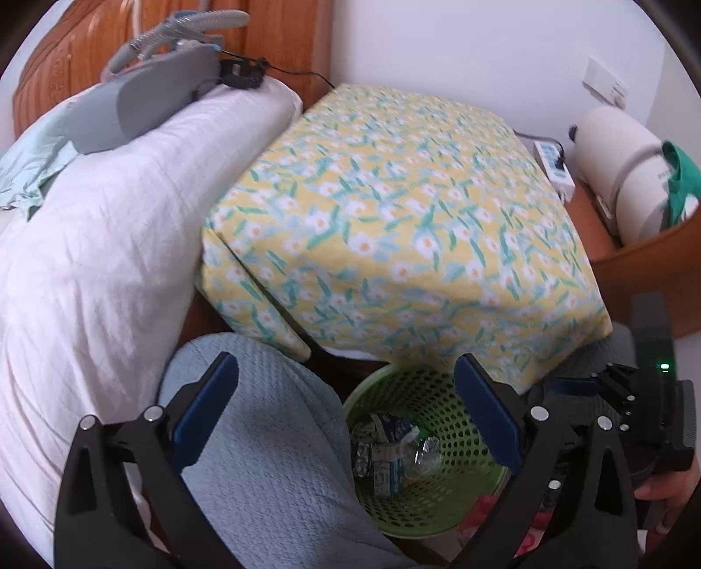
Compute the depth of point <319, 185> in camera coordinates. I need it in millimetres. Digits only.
234
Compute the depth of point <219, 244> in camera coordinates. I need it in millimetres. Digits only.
214
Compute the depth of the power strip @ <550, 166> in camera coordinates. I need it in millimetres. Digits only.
381
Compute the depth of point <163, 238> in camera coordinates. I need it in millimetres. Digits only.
175
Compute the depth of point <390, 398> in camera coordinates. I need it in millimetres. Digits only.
489
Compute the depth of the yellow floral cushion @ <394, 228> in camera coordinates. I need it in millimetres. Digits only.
205
